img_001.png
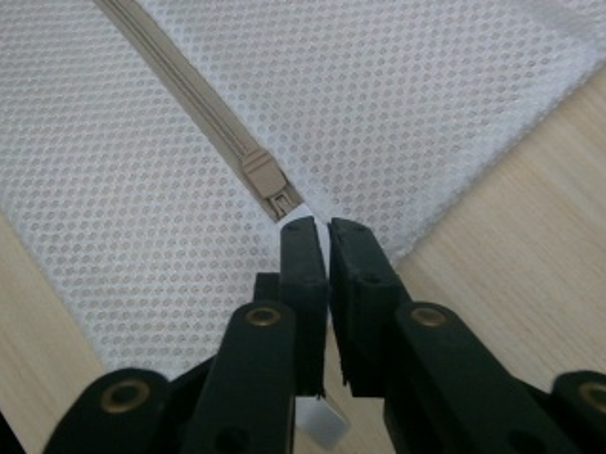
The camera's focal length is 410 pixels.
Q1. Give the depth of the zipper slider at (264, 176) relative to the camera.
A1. 14.3cm

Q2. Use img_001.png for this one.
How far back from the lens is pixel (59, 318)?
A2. 13.7cm

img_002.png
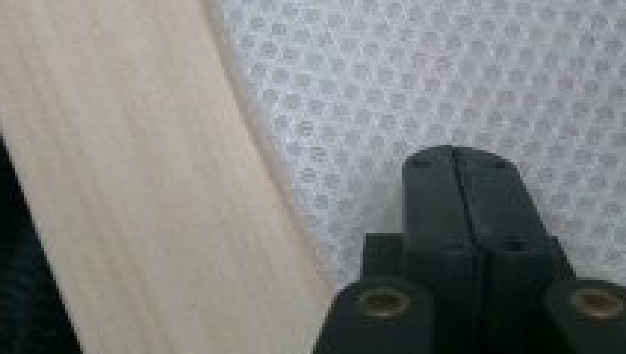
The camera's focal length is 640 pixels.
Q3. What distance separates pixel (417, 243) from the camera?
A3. 7.3cm

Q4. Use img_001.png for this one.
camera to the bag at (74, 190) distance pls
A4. 14.5cm

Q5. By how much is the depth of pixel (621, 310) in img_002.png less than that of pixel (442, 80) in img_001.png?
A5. 8.5cm

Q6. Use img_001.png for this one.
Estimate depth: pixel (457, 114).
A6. 14.6cm

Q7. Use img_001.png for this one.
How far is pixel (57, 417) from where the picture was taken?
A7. 13.2cm

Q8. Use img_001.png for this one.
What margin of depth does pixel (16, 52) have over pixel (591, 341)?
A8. 2.6cm

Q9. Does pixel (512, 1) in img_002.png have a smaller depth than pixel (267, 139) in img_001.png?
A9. yes

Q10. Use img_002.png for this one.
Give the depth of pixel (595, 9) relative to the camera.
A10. 10.7cm

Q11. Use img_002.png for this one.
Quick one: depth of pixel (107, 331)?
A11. 12.1cm

